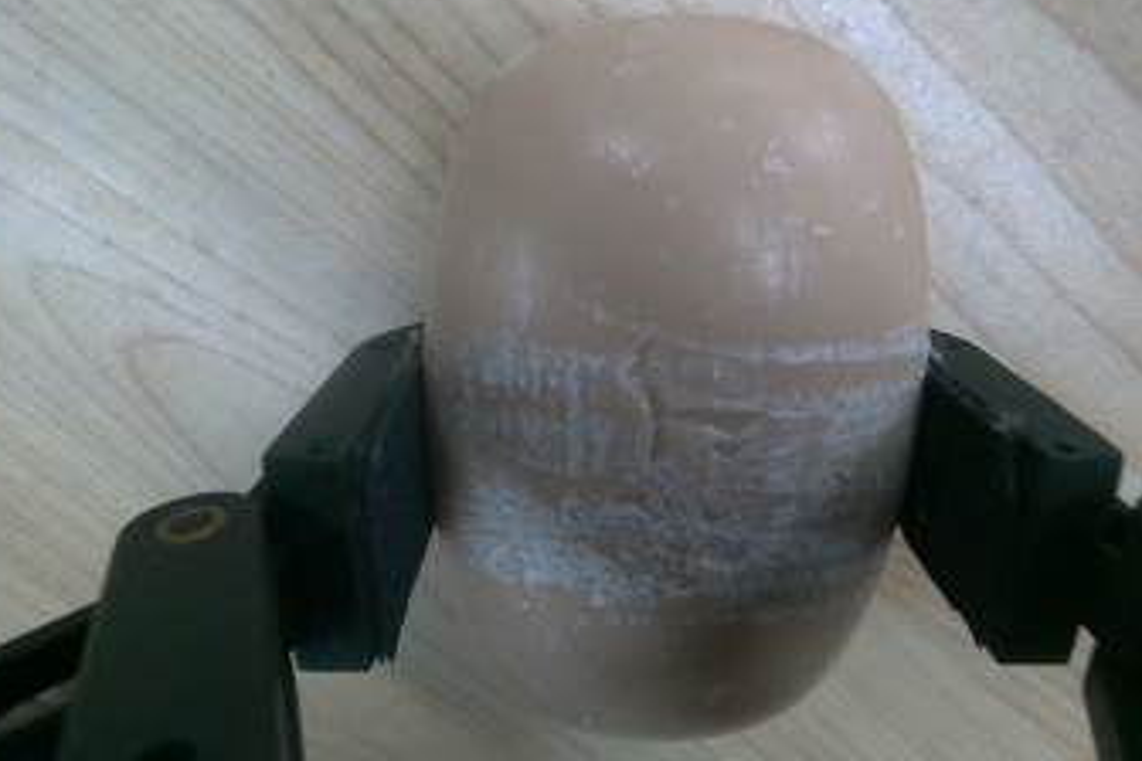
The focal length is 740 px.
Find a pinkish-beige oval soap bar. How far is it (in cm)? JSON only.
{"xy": [674, 344], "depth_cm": 6.5}
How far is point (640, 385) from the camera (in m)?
0.07
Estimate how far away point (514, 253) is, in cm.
6.6
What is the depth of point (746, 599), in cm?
7.6
